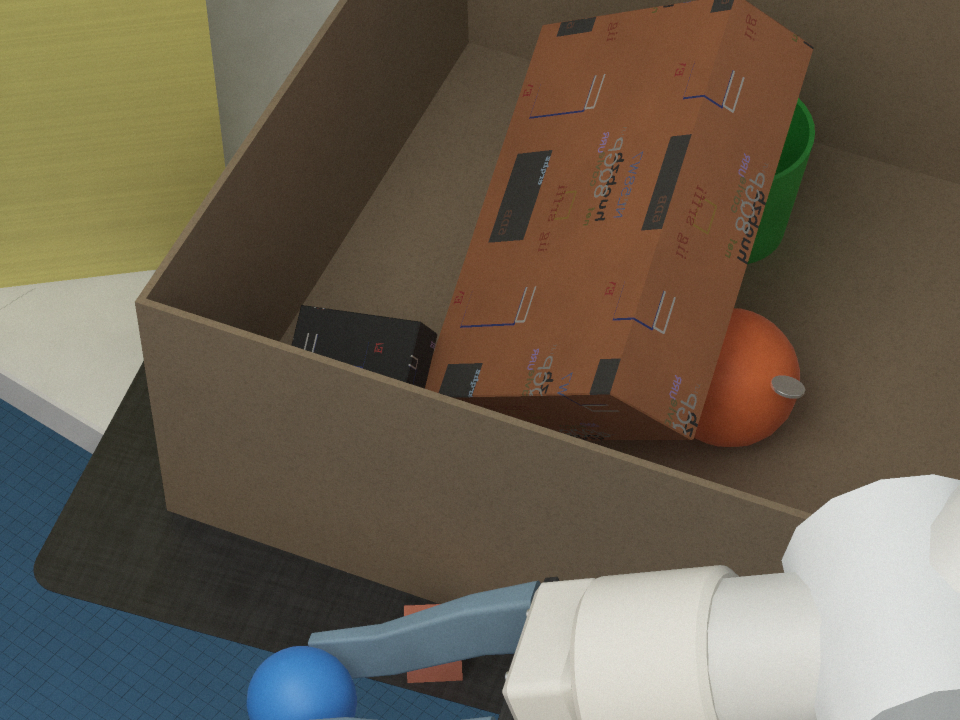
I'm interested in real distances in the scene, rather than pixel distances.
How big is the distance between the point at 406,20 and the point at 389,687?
98.2 centimetres

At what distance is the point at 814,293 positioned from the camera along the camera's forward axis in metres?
1.837

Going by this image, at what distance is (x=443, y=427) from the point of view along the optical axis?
5.207ft

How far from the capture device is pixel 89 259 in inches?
72.84

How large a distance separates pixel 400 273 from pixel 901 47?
1.031 feet

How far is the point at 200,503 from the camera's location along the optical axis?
1.729 meters

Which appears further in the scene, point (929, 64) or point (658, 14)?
point (929, 64)

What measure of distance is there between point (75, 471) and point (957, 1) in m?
1.296

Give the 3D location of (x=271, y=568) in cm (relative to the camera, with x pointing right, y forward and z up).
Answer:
(-11.2, 172.0, -11.2)

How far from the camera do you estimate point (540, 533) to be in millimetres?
1618

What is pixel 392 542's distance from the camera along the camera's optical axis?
5.509 feet

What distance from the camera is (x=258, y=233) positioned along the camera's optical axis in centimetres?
174.1

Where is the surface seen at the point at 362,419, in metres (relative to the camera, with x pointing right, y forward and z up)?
(-0.059, 1.611, -0.030)

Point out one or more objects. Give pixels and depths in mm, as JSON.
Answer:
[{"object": "box", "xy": [622, 220], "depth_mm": 1665}]

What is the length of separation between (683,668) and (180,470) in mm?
613

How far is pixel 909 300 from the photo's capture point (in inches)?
72.11

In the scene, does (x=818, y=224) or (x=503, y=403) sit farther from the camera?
(x=818, y=224)

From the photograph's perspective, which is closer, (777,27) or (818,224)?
(777,27)
